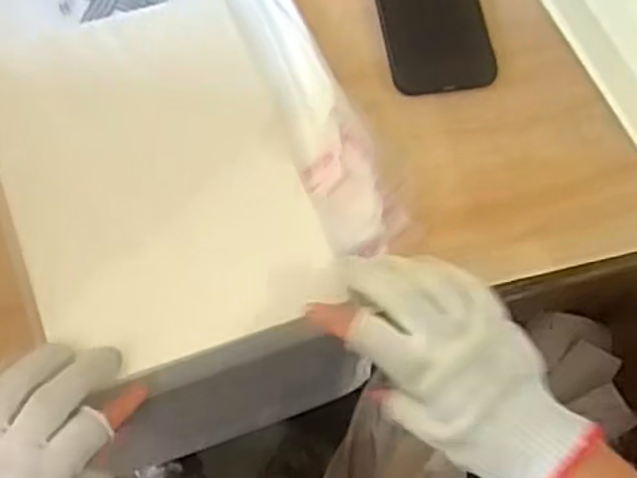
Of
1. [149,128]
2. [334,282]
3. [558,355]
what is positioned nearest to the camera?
[334,282]

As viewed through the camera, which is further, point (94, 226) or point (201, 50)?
point (201, 50)

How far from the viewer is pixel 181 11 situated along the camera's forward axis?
0.591m

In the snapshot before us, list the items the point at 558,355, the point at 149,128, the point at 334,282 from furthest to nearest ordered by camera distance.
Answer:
the point at 558,355, the point at 149,128, the point at 334,282

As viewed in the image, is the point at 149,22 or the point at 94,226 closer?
the point at 94,226

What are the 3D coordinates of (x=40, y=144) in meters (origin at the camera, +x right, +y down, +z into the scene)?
(-0.186, -0.063, 0.534)

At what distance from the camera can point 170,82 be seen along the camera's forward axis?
0.567m

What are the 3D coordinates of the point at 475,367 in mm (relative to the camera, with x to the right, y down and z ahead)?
(86, 70, 431)

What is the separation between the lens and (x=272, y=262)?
51.2 centimetres

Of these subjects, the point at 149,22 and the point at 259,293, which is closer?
the point at 259,293

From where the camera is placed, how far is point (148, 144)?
55.0cm

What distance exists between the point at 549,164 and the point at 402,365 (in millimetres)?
214

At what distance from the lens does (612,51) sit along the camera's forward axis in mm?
544

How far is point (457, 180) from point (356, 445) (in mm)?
299

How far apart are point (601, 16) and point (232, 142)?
25.8 centimetres

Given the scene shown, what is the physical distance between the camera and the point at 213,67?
57.1cm

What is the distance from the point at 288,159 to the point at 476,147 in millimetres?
136

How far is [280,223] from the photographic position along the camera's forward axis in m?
0.524

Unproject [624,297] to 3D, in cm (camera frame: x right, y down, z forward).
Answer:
(43.7, 8.5, 114.0)

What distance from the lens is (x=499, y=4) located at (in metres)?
0.613

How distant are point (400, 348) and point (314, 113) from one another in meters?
0.186

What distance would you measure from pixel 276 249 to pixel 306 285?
34 mm

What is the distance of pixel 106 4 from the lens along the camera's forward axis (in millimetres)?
588
